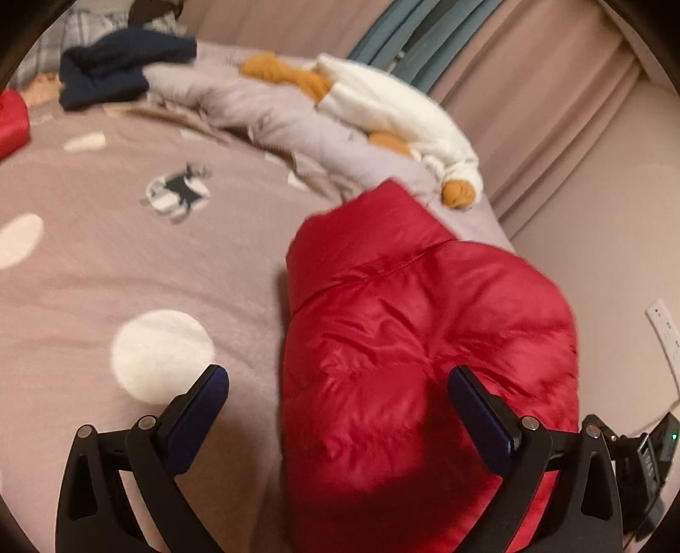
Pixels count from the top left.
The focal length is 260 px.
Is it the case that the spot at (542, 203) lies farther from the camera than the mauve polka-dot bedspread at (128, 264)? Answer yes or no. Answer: yes
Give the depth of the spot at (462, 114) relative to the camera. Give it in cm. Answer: 85.1 centimetres
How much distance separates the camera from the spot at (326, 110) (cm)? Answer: 44.9 centimetres
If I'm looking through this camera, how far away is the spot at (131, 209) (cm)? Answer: 16.9 centimetres
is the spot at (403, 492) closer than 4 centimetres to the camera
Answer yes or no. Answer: no
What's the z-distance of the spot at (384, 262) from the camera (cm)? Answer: 13.9 centimetres
